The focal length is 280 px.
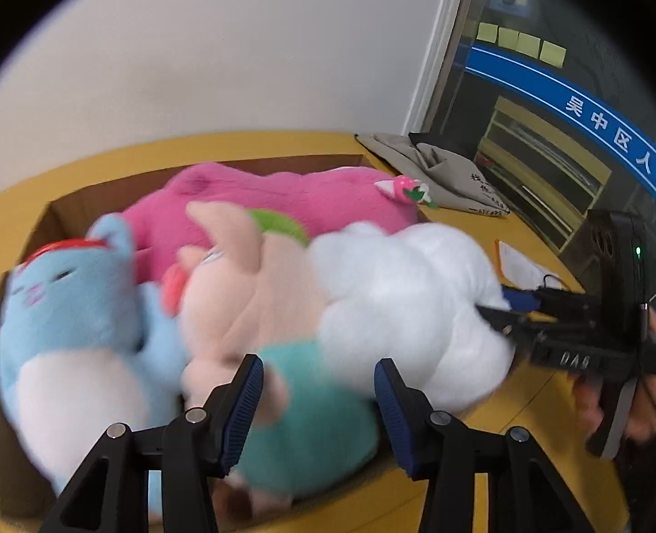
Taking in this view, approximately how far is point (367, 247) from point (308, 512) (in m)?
0.185

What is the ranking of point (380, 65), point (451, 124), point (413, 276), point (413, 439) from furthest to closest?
point (451, 124) → point (380, 65) → point (413, 276) → point (413, 439)

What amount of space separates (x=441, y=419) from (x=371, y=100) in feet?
2.825

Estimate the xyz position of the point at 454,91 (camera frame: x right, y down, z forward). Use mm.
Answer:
(430, -600, 737)

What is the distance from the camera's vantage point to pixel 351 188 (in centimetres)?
23.7

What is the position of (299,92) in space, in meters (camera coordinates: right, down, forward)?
(-0.070, -0.464, 0.637)

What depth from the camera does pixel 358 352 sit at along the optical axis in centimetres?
12.8

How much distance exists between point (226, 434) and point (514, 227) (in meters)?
0.722

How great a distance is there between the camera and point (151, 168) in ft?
1.405

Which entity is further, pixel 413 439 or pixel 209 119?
pixel 209 119

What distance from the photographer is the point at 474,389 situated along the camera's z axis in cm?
14.8

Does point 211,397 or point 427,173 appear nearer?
point 211,397

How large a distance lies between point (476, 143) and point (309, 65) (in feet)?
1.829

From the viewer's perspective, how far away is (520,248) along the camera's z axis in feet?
1.635

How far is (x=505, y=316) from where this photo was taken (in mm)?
153

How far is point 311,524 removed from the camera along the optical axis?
13.0 cm

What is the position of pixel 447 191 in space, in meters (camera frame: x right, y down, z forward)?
(0.254, -0.162, 0.542)

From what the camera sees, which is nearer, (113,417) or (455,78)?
(113,417)

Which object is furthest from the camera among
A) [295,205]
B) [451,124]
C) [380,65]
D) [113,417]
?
[451,124]

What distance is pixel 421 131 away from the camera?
849mm

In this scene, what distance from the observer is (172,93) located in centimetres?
49.4

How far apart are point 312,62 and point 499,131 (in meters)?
0.568

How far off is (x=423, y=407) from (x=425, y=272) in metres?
0.093
